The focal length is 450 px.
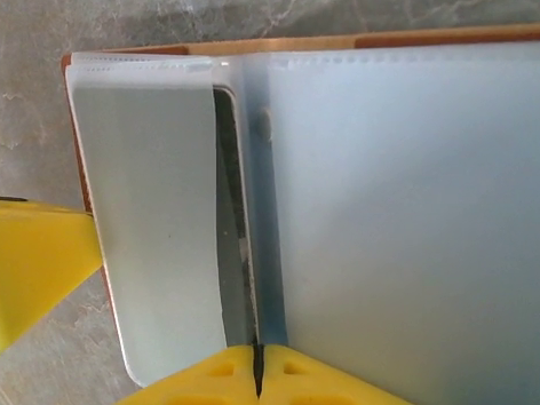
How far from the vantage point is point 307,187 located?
0.08 m

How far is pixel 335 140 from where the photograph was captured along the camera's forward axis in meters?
0.07

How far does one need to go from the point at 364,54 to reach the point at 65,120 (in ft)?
0.41

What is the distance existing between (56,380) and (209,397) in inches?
10.45

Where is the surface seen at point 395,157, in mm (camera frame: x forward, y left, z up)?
(65, -18, 7)

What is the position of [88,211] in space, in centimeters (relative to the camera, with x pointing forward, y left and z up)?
(13.6, 5.6, -0.3)

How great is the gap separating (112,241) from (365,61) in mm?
86

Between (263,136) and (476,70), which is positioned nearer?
(476,70)

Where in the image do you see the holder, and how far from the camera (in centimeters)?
(406,40), 6.2 centimeters

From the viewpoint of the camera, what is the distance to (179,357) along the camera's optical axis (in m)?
0.12

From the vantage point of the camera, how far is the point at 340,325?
3.14 inches

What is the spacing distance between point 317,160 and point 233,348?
0.136ft

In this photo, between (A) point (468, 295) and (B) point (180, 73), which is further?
(B) point (180, 73)

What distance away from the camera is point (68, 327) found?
22.9 centimetres

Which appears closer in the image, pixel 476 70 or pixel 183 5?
pixel 476 70

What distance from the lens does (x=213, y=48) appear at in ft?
0.29

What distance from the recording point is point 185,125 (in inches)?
3.47

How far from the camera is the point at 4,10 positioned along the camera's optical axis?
0.542 feet
